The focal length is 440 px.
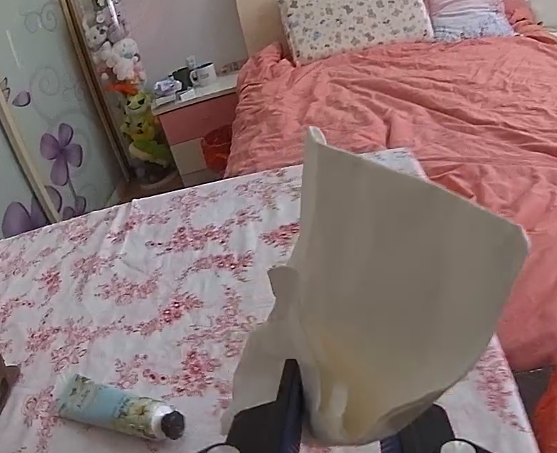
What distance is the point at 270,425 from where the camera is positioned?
85 mm

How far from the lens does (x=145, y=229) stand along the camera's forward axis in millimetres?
461

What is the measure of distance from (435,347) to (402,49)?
6.398 ft

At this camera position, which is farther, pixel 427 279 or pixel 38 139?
pixel 38 139

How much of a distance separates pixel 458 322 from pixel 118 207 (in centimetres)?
52.0

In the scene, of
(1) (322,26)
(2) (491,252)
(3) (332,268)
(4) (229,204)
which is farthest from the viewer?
(1) (322,26)

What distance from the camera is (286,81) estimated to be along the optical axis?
1679 mm

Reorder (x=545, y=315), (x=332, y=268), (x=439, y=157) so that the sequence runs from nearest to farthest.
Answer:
(x=332, y=268) < (x=545, y=315) < (x=439, y=157)

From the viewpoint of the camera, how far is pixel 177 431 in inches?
9.23

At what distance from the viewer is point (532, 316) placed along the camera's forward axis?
527 millimetres

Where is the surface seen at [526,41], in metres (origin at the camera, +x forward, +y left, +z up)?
(1.671, -1.103, 0.889)

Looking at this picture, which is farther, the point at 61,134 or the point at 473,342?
the point at 61,134

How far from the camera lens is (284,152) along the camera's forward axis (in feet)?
3.83

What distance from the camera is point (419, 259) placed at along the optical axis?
74 millimetres

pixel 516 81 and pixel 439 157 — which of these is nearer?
pixel 439 157

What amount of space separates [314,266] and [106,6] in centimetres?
228.8

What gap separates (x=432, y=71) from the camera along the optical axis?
153.2 centimetres

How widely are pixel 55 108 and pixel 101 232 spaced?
172.3 centimetres

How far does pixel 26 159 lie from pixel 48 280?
56.50 inches

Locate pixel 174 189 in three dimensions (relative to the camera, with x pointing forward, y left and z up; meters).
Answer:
(2.215, 0.533, 0.194)

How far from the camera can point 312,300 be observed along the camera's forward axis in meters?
0.10

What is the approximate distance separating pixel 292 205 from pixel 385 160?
4.65 inches

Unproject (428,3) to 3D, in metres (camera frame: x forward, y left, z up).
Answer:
(1.852, -0.684, 1.099)
